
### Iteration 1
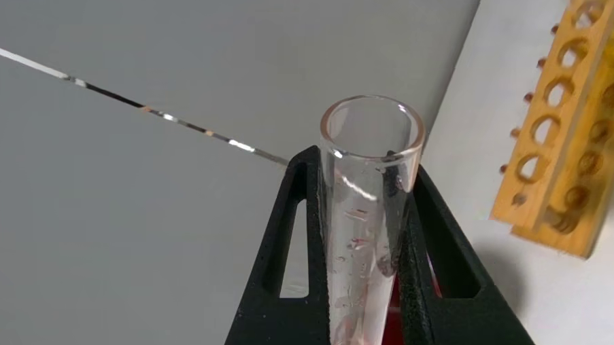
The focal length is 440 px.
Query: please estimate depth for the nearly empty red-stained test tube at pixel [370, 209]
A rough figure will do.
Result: 4 inches
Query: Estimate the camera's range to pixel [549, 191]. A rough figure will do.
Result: 12 inches
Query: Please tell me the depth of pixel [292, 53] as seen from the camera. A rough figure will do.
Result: 17 inches

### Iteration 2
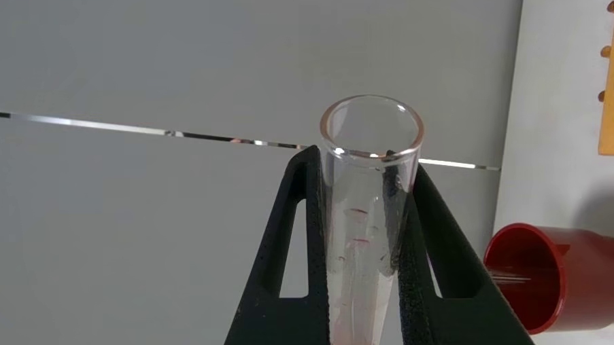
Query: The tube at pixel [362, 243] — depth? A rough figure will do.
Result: 4 inches

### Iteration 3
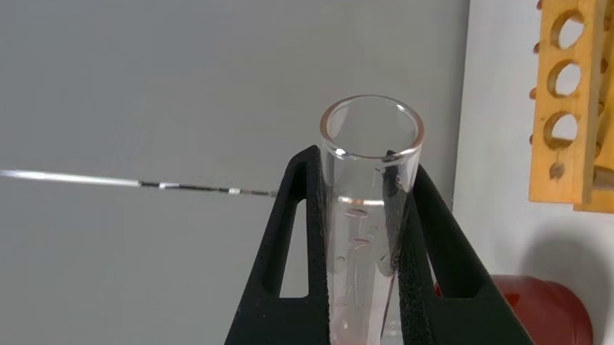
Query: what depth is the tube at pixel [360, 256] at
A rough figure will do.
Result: 4 inches
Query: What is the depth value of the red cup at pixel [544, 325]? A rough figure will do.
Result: 11 inches

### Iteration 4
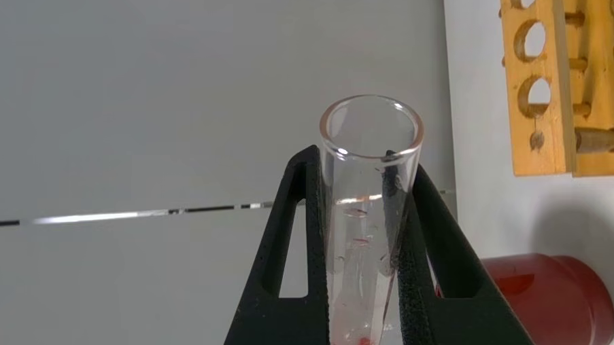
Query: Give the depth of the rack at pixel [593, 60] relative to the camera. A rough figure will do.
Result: 11 inches
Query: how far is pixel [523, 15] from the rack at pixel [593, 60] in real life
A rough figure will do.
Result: 3 inches
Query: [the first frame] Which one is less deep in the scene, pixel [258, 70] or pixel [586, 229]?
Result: Pixel [586, 229]
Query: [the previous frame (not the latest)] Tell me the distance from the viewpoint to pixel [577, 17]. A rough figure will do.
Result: 10 inches
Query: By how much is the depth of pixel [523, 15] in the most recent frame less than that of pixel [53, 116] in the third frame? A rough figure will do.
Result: 5 inches
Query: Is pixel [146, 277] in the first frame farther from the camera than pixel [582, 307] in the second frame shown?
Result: Yes
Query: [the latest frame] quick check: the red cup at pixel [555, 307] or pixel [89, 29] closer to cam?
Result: The red cup at pixel [555, 307]
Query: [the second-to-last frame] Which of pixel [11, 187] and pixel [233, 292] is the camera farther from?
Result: Pixel [233, 292]
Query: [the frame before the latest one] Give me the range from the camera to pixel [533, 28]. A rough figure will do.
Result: 15 inches
